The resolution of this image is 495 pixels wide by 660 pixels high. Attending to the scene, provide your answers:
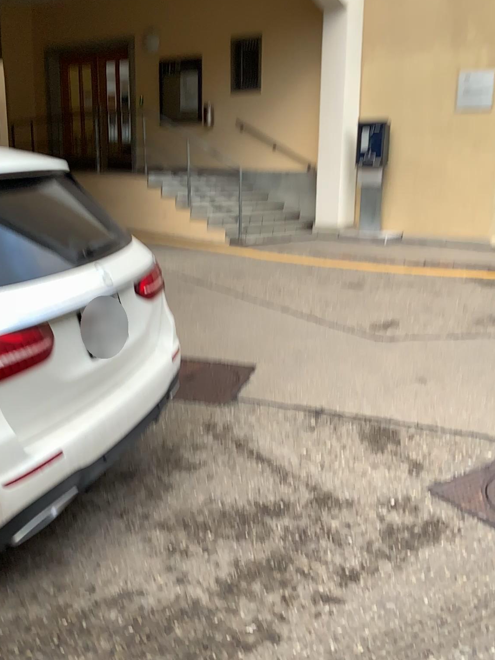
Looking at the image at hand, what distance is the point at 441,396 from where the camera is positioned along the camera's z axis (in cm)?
399

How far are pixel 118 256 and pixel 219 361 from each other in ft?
6.23

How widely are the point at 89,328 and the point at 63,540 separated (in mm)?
814

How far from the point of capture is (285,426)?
358 centimetres

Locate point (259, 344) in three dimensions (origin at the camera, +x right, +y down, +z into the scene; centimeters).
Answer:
(8, 10, 467)

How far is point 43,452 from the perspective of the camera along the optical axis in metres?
2.06

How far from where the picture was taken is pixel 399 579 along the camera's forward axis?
7.76ft

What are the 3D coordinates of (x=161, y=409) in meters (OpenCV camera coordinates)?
(-0.44, 0.41, 3.56)

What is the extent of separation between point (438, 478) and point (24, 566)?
1.76 metres

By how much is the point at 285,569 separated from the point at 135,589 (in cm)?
52

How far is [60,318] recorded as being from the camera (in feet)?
7.40

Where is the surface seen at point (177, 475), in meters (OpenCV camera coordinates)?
(-0.31, 0.65, 3.08)

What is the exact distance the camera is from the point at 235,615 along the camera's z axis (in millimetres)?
2180

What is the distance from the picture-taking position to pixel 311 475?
10.1 feet

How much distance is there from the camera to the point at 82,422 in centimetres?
228

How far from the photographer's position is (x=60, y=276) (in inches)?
90.4
